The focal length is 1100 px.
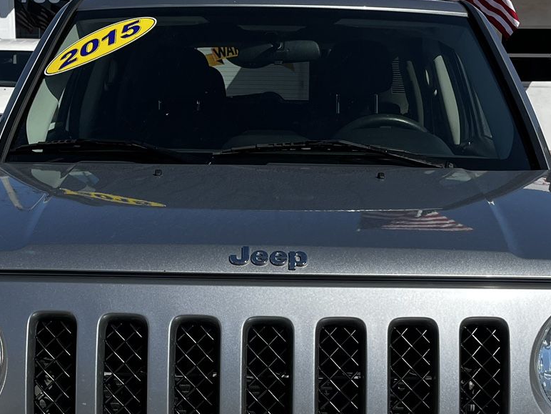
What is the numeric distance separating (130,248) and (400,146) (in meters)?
1.33

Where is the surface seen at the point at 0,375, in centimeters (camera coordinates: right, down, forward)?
(-54, 33, 214)

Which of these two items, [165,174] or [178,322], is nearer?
[178,322]

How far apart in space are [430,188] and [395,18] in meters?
1.14

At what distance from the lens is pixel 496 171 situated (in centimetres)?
315

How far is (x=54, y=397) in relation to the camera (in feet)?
7.08

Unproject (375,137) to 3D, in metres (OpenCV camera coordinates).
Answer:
(0.30, -0.21, 3.35)

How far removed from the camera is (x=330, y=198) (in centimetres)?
260

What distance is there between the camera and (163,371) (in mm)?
2084

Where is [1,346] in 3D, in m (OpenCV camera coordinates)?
(-0.54, 0.27, 2.14)

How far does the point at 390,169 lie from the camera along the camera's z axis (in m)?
3.02

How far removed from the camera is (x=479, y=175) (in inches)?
120

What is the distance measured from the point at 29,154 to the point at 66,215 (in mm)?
941

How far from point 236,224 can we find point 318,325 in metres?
0.34

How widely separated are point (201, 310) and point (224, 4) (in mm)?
1908

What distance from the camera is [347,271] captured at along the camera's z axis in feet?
6.96

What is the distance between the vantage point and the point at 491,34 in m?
3.78

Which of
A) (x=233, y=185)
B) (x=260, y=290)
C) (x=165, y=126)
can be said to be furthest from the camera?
(x=165, y=126)

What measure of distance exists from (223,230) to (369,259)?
12.9 inches

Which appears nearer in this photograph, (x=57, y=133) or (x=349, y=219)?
(x=349, y=219)

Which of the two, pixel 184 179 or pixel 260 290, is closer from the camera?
pixel 260 290

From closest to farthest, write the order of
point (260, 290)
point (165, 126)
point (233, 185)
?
point (260, 290) → point (233, 185) → point (165, 126)

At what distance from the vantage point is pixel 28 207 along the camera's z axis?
2.54m
